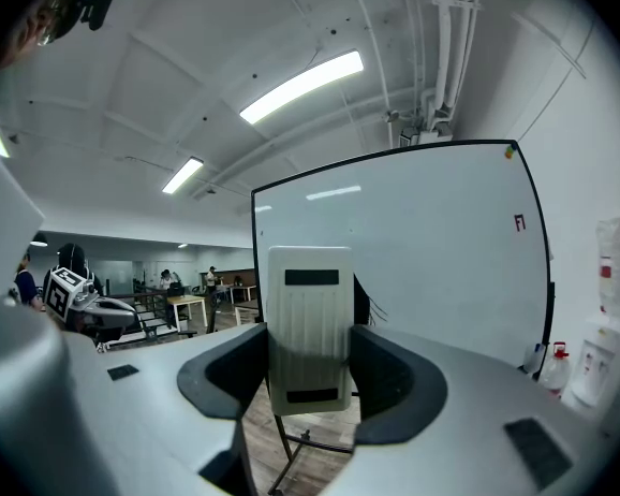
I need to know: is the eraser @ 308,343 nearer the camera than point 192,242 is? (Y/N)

Y.

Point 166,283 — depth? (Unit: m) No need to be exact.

Roughly 4.02 metres.

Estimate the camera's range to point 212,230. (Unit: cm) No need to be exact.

Roughly 470 centimetres.

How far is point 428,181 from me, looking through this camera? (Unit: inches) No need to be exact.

Roughly 18 inches.

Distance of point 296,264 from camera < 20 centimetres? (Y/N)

Y.

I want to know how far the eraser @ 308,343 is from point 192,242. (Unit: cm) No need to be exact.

Roughly 536 centimetres.

